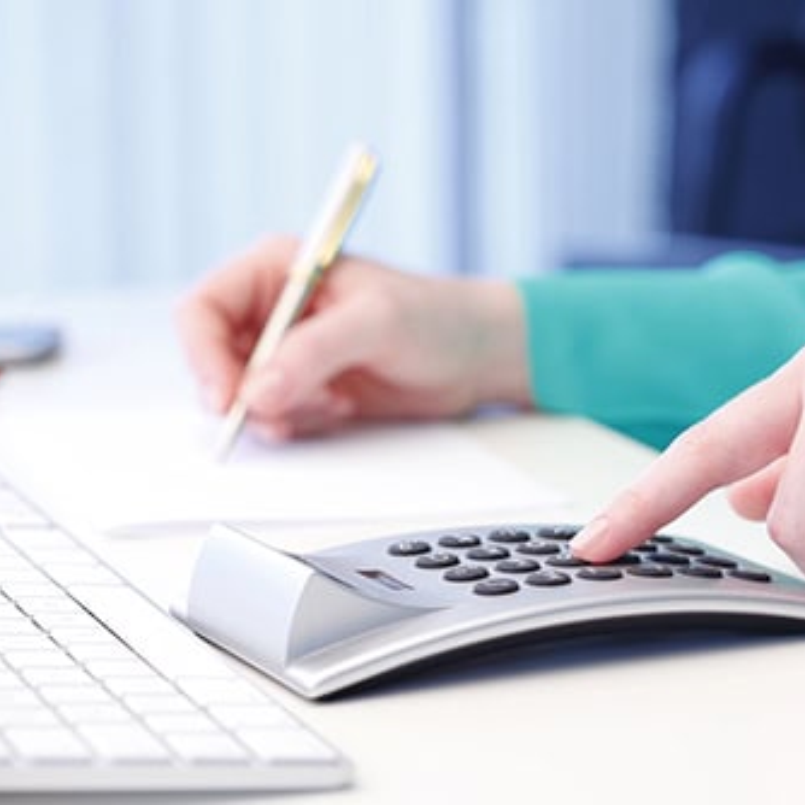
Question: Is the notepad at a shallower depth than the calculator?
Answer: no

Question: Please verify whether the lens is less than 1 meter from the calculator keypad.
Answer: yes

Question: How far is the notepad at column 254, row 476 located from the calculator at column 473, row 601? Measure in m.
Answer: Straight line: 0.249 meters.

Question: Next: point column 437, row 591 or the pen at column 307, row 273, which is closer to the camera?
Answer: Looks like point column 437, row 591.

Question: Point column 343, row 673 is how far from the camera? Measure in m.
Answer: About 0.773 meters.

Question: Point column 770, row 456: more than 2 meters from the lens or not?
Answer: no

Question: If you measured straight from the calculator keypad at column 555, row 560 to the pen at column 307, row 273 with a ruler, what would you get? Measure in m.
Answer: About 0.315 meters apart.

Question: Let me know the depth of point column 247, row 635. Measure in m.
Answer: The camera is 0.795 meters from point column 247, row 635.

